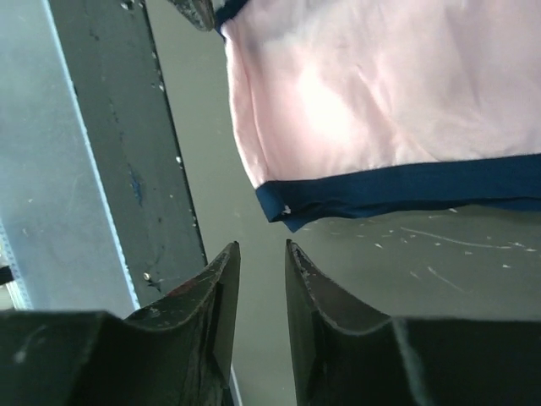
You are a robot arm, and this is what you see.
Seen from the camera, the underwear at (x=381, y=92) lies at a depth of 14.1cm.
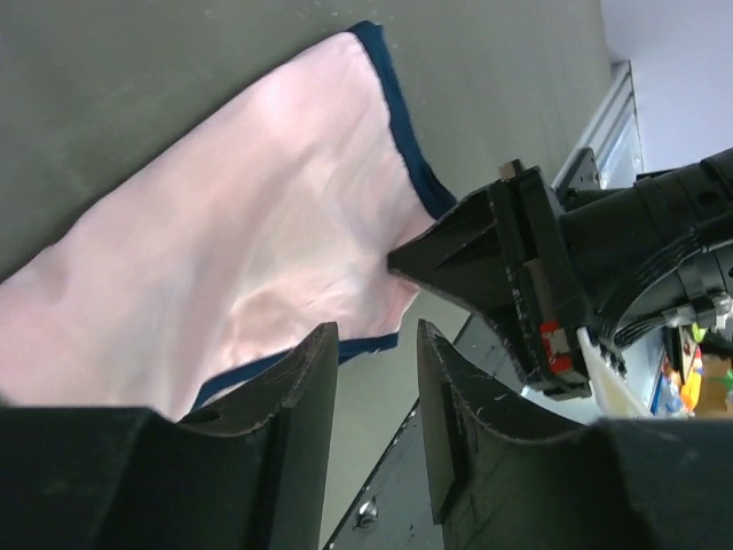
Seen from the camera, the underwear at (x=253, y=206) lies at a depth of 20.3cm.
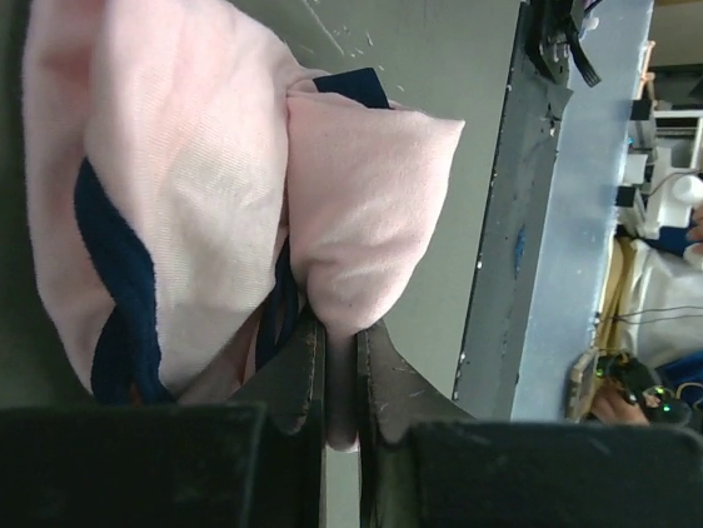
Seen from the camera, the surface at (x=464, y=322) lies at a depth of 27.8cm.
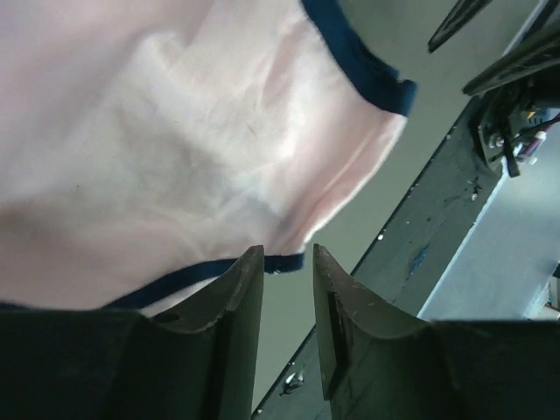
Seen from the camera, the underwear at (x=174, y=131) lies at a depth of 12.3cm.
